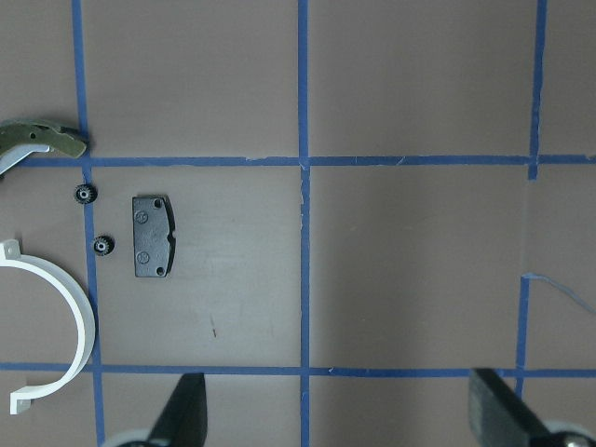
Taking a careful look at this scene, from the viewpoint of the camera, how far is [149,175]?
471 millimetres

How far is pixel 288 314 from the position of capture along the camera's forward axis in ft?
1.594

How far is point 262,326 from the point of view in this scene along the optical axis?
1.602 feet

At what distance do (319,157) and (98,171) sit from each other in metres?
0.243

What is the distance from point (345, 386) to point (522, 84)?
38.0 cm

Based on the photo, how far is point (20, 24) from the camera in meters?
0.455

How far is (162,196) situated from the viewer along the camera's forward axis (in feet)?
1.552

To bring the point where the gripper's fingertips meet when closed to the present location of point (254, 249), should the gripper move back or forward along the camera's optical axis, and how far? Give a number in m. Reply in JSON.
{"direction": "forward", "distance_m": 0.317}

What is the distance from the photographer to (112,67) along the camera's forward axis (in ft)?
1.502

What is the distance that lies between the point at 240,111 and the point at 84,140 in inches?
6.62

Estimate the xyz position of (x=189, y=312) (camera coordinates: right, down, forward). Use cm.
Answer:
(-12.8, 10.2, 48.9)

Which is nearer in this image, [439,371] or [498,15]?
[498,15]

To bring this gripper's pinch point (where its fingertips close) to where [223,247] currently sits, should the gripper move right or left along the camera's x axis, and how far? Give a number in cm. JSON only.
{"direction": "left", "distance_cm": 9.9}

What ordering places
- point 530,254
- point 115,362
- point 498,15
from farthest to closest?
point 115,362
point 530,254
point 498,15

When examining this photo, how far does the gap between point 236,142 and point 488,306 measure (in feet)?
1.085

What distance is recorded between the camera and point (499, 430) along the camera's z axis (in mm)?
122

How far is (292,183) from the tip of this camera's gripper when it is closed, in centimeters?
32.4

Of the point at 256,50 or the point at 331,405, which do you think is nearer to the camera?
the point at 256,50

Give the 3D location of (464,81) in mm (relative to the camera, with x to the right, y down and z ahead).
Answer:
(169, -147, 448)

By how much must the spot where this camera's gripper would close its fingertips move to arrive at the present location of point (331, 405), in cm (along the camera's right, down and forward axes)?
(2.2, 15.3, 33.7)

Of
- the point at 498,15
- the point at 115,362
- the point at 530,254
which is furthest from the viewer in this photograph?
the point at 115,362

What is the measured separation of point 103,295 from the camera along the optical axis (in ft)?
1.606

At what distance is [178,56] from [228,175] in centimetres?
13.5

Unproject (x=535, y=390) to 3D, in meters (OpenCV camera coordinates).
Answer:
(0.266, 0.192, 0.489)

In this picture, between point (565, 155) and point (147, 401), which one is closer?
point (565, 155)

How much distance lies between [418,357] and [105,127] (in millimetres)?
429

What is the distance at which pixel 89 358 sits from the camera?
499mm
